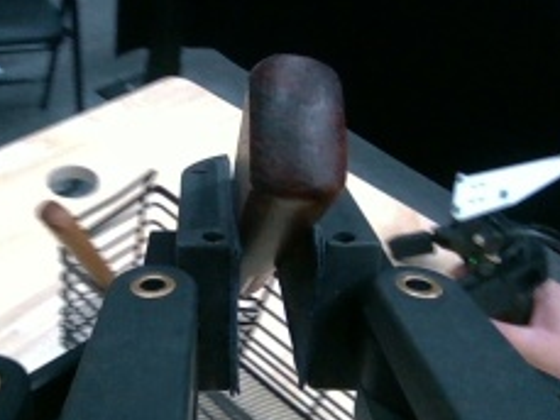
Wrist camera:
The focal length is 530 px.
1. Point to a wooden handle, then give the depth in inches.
<287, 133>, 2.8 in
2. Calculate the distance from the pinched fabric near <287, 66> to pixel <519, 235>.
not in this picture
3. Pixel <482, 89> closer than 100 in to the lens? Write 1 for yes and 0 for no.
1
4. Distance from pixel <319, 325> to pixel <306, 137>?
1.2 in
